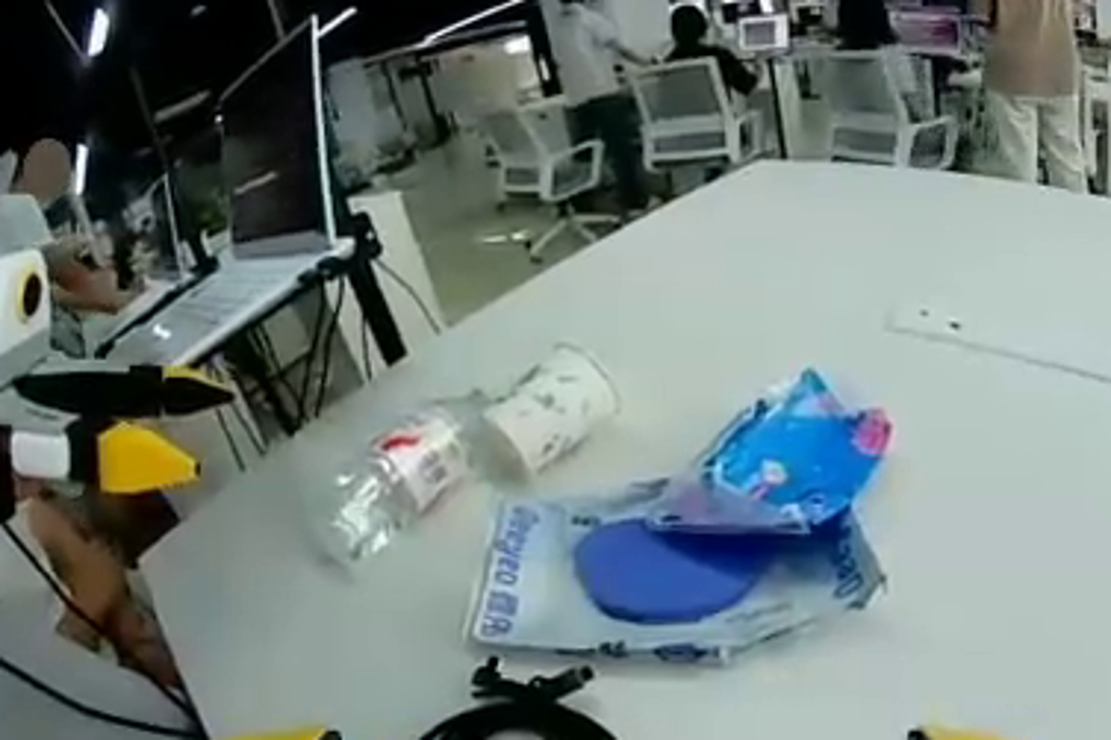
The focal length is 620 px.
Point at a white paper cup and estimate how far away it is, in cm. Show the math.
Position in the image: (561, 402)
Edge pixels: (501, 454), (599, 369)
Size in pixels = √((599 − 501)² + (454 − 369)²) = 130 px
True size ≈ 8.6 cm
Distance = focal length × true size / size in pixels = 620 × 8.6 / 130 = 41.0 cm
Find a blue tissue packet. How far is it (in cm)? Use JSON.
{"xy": [797, 455], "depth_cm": 33.7}
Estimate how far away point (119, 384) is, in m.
0.27
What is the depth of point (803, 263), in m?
0.63
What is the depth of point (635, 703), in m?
0.27
